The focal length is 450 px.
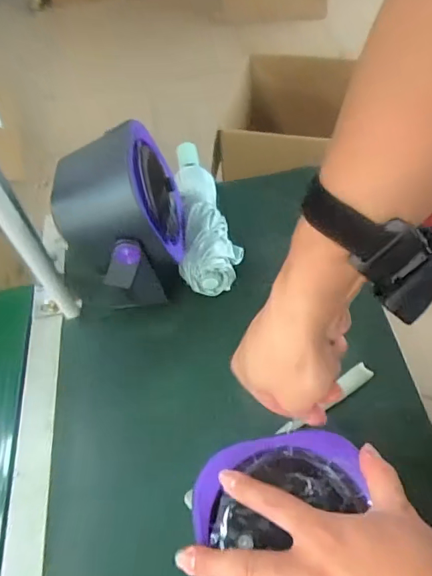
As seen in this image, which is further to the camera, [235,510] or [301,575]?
[235,510]

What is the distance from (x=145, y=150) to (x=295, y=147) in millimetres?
826

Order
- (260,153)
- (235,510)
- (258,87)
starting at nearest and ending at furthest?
(235,510)
(260,153)
(258,87)

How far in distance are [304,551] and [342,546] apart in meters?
0.025

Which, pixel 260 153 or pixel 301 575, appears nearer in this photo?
pixel 301 575

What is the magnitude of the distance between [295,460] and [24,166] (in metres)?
1.847

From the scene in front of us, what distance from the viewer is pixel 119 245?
471mm

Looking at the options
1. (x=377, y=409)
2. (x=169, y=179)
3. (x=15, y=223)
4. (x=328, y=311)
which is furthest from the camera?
(x=169, y=179)

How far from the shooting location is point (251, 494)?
33.0 cm

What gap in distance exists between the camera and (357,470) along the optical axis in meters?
0.356

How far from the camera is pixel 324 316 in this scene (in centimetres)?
27.3

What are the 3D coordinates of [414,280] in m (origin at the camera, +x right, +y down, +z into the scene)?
(0.126, -0.004, 0.286)

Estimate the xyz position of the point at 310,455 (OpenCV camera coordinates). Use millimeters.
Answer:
(77, 135, 365)

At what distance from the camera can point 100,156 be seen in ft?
1.604

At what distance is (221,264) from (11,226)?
0.232 m

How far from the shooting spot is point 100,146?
1.624 feet

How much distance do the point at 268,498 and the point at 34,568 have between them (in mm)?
259

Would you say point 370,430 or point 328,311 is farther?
point 370,430

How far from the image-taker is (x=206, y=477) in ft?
1.188

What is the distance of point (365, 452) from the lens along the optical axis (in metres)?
0.350

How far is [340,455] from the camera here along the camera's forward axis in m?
0.362

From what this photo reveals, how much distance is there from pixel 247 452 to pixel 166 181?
1.080ft

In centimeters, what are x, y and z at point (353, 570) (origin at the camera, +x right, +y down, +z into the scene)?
(8.5, 17.6, 28.0)
